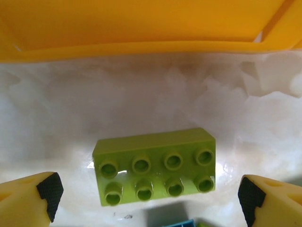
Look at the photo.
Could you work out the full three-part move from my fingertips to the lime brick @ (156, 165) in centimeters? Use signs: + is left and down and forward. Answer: [-0.3, -0.6, +0.6]
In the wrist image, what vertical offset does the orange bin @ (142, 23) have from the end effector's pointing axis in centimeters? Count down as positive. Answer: -7.2
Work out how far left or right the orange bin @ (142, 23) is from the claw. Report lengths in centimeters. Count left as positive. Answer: +0.3
